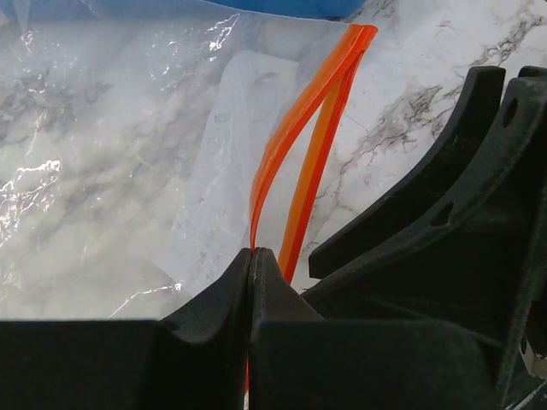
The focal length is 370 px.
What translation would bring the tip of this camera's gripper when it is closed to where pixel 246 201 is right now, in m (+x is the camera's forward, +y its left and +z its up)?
(0.176, 0.016, 0.024)

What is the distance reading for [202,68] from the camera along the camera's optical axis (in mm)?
337

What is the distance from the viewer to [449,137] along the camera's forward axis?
153 mm

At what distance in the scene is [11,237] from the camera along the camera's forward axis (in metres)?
0.300

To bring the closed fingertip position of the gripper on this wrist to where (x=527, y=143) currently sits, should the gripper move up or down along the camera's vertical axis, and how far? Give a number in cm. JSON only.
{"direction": "up", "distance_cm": 3.6}

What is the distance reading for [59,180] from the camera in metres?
0.310

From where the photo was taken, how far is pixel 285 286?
0.101 m

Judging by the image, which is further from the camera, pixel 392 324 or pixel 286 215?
pixel 286 215

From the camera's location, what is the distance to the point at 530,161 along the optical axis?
0.100 m

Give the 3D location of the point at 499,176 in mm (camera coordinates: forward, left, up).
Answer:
(99, -61, 8)

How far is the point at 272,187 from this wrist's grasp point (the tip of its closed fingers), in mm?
184

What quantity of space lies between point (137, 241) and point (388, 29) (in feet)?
1.015

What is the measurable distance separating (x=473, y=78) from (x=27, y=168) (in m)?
0.329

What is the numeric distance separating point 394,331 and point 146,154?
1.040 ft

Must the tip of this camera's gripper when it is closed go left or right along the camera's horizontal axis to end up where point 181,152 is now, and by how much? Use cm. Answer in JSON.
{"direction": "left", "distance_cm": 7.3}

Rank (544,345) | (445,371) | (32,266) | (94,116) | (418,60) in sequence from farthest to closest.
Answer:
(418,60), (94,116), (32,266), (544,345), (445,371)

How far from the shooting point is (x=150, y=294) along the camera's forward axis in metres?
0.306

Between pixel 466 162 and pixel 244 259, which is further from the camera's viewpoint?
pixel 466 162

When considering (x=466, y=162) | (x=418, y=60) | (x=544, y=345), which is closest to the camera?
(x=544, y=345)

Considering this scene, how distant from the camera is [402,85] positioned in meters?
0.357

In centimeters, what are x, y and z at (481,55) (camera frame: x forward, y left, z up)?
(37.1, -20.9, 15.1)

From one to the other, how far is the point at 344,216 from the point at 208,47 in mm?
198

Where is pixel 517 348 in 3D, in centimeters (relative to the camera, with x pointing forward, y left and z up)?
(11.2, -7.5, -4.4)

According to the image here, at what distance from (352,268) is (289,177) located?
20.2 centimetres

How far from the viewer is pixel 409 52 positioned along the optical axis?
36.3cm

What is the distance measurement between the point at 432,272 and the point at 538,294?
0.029m

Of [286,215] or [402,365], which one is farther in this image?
[286,215]
